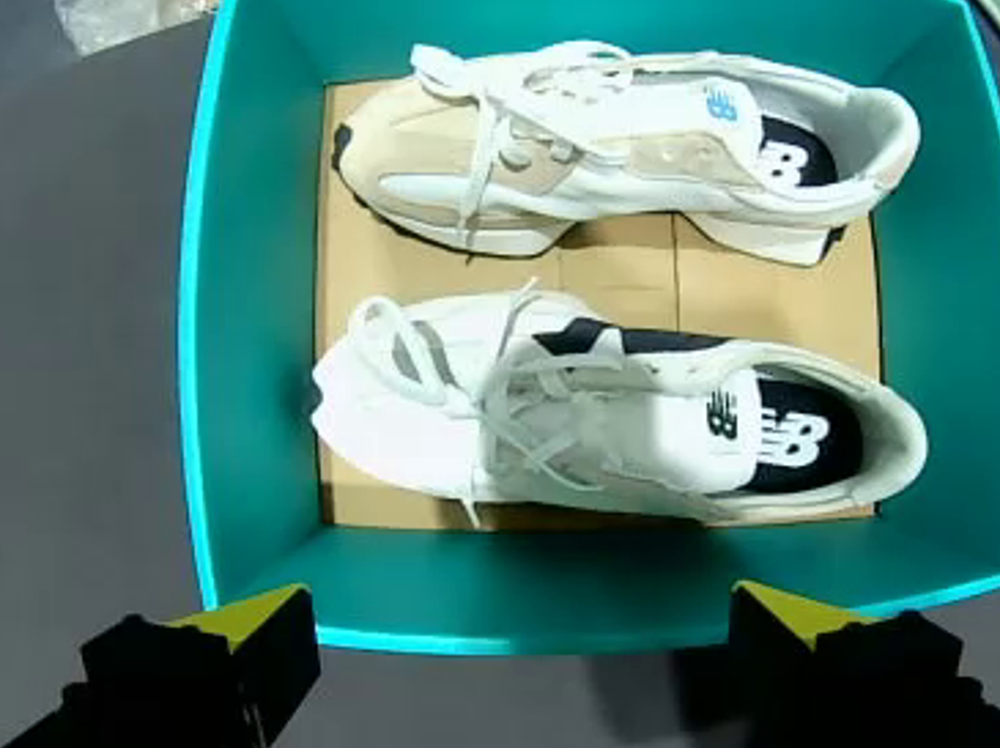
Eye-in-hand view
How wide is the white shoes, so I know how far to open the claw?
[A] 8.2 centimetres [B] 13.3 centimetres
A
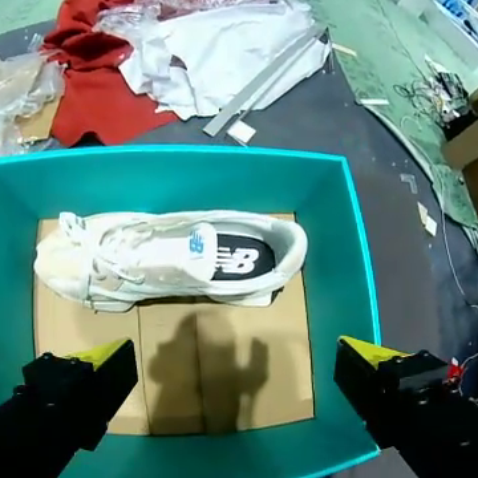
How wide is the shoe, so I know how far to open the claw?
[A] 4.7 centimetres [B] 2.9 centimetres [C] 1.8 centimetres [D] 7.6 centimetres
D
